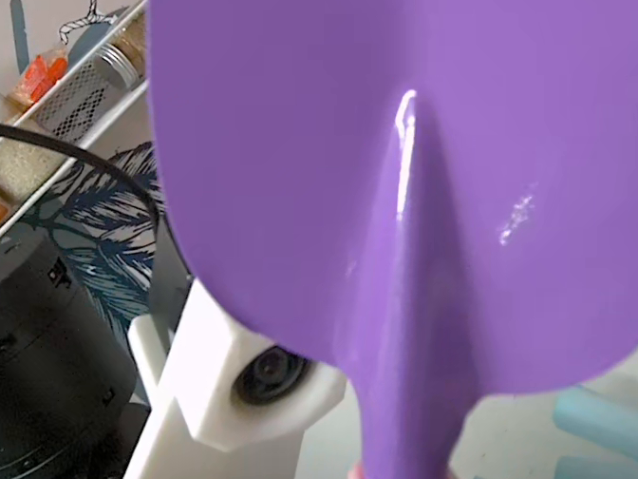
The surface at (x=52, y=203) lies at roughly 65.2 cm from the camera.
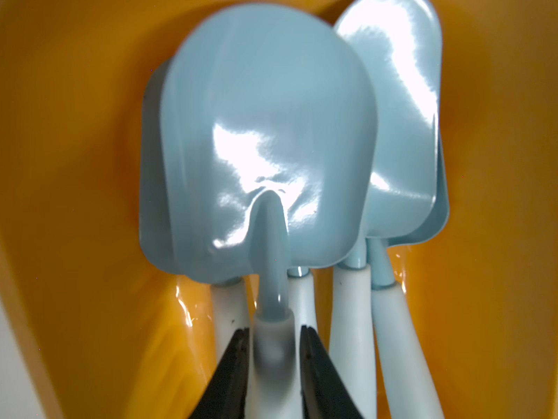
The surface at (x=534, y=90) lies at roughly 6.9 cm from the camera.
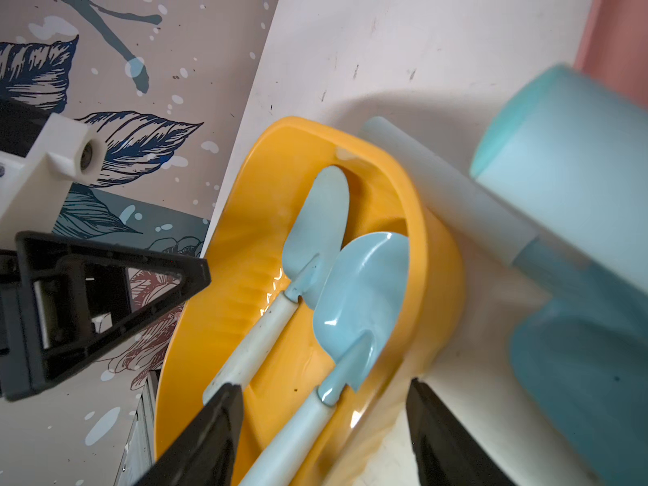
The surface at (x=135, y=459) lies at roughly 43.3 cm from the camera.
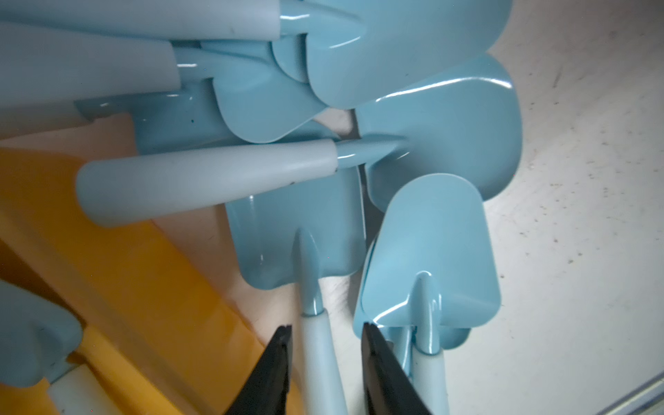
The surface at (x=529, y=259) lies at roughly 14.5 cm from the camera.
